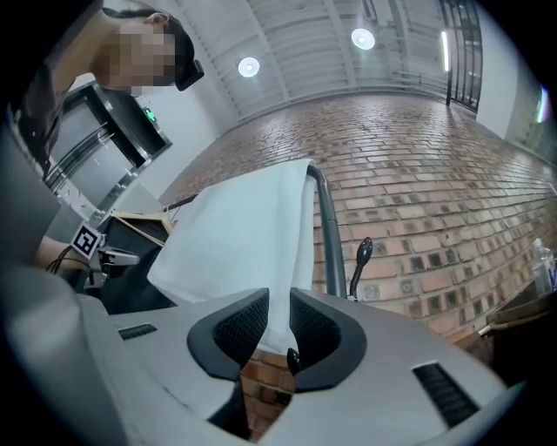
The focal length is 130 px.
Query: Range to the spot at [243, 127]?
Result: About 2.590 m.
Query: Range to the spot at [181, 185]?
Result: About 1.504 m.
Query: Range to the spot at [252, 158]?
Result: About 1.064 m.
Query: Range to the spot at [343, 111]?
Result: About 1.238 m.
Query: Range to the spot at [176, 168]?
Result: About 2.095 m.
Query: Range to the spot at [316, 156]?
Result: About 0.737 m.
